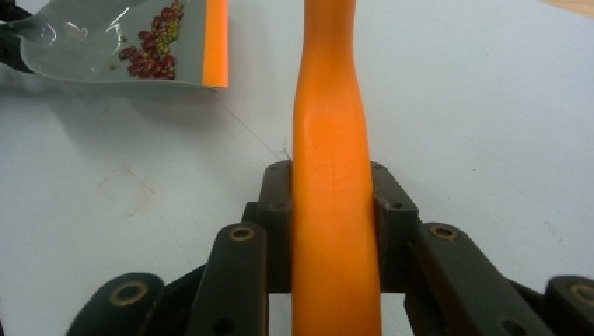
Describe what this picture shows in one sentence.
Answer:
A black gripper holds an orange handle above a white surface, with a grey scoop holding small red and green beans at the upper left.
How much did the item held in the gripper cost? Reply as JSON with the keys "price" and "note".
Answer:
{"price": null, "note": "The price can't be told from the photo."}
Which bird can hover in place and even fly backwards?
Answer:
The hummingbird
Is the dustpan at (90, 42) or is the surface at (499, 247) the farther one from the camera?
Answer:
the dustpan at (90, 42)
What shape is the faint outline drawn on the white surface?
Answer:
It is roughly a square turned on its corner, like a diamond.
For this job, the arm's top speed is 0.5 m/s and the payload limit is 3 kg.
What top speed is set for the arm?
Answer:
0.5 m/s
